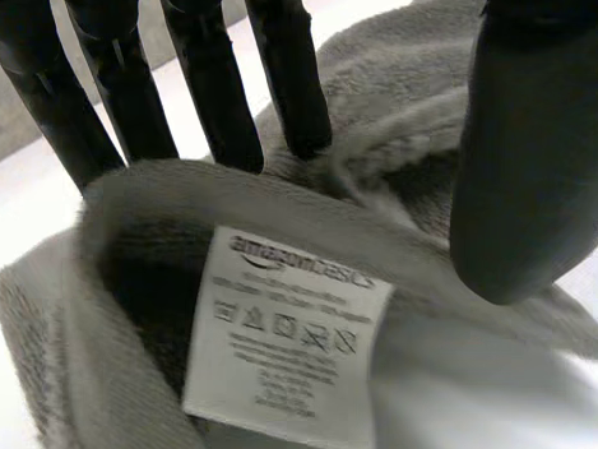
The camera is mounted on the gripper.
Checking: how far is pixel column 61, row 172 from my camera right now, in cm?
Roughly 45.8 cm
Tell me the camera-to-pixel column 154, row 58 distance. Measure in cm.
Roughly 61.0 cm
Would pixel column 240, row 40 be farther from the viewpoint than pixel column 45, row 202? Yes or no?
Yes
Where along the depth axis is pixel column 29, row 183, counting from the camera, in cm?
Roughly 46.6 cm
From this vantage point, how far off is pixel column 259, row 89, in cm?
Roughly 45.8 cm
